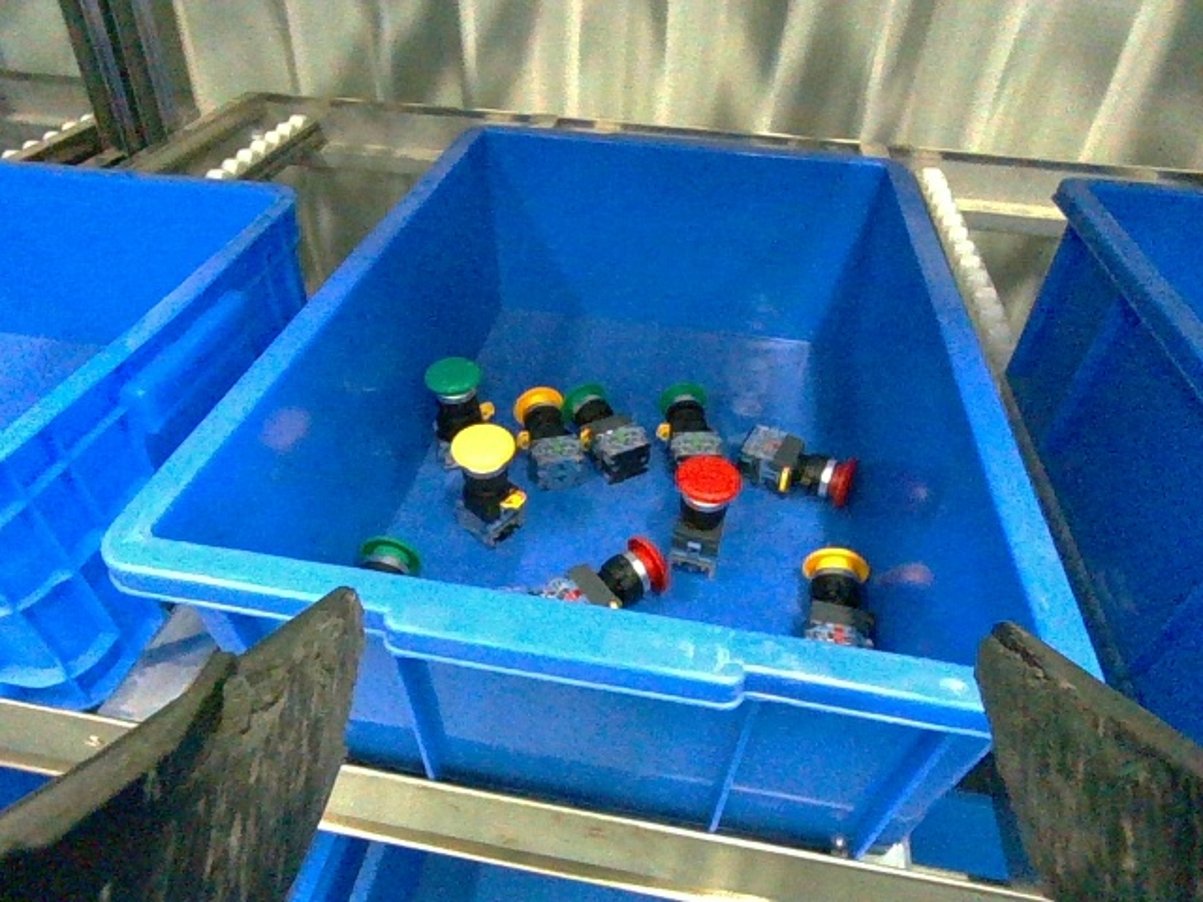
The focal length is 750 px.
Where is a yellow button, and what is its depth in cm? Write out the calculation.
Pixel: (482, 448)
Endpoints: (450, 450), (515, 450)
Size in pixels = 515 - 450 = 65 px
Real size ≈ 4.1 cm
Distance = focal length · real size / size in pixels = 750 · 4.1 / 65 = 47.3 cm
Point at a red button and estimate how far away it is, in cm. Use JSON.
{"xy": [707, 483], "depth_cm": 45.3}
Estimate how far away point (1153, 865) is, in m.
0.073
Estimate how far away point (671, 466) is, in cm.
56.0
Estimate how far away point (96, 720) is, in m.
0.359
